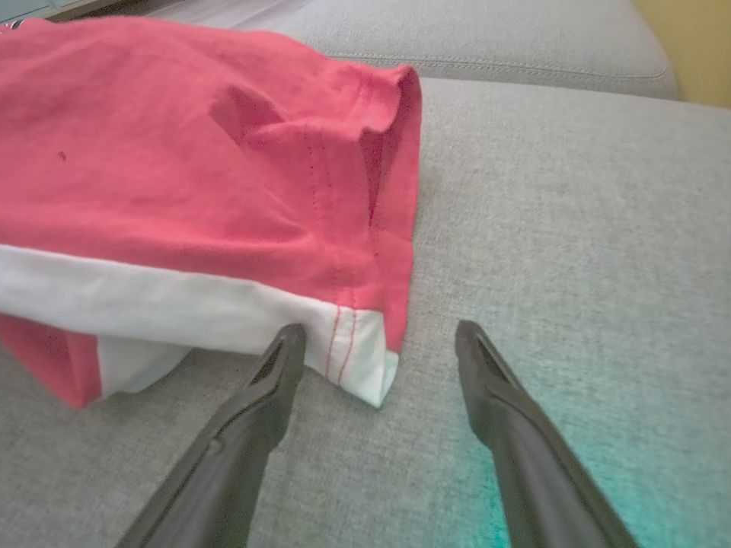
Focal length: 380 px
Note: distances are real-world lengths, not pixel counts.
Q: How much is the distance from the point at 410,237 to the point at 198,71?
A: About 8.7 centimetres.
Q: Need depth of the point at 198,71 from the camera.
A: About 12.4 centimetres.
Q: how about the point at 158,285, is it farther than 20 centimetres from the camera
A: No.
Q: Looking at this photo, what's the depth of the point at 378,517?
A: About 8.4 centimetres.
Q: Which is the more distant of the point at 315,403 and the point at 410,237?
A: The point at 410,237.
